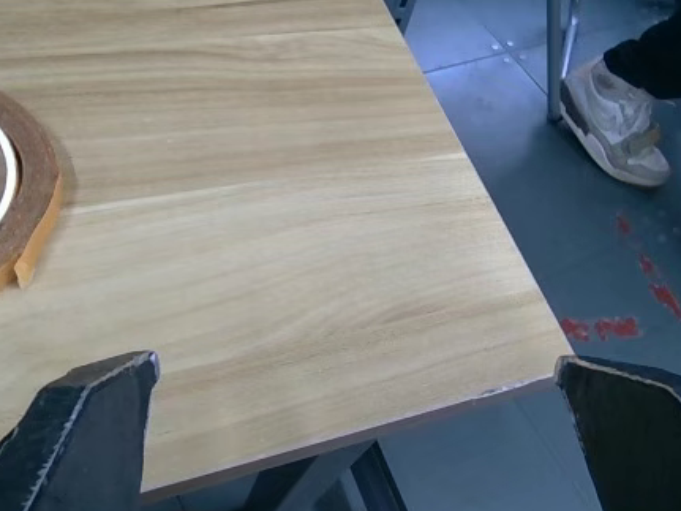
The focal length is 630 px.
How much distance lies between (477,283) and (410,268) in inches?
1.05

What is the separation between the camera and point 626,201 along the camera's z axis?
114.5 cm

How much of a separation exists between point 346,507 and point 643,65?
0.839 m

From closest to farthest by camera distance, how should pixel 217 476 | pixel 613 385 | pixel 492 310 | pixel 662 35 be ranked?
pixel 613 385 < pixel 217 476 < pixel 492 310 < pixel 662 35

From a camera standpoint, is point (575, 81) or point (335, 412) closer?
point (335, 412)

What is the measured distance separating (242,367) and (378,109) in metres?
0.137

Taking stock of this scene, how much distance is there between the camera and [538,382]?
214 mm

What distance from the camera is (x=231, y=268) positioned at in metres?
0.212

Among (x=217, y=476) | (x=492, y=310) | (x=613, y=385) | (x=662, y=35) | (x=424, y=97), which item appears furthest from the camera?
(x=662, y=35)

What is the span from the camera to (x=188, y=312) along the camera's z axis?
19.9 cm

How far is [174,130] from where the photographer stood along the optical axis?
0.240 meters

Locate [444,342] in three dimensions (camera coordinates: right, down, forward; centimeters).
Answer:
(3.6, 3.0, 21.4)

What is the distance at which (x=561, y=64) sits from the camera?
1.134 meters

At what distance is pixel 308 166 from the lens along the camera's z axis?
24.5 cm

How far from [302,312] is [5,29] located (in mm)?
172

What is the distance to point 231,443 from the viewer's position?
0.578 ft

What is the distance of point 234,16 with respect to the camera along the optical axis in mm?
289

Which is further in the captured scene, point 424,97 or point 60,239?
point 424,97

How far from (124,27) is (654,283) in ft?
3.327

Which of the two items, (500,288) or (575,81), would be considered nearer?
(500,288)

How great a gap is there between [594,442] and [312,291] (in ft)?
0.426

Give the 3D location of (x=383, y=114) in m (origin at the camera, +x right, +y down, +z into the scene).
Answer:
(0.018, -0.060, 0.275)

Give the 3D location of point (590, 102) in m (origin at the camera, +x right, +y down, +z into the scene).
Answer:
(0.422, -0.257, 1.092)
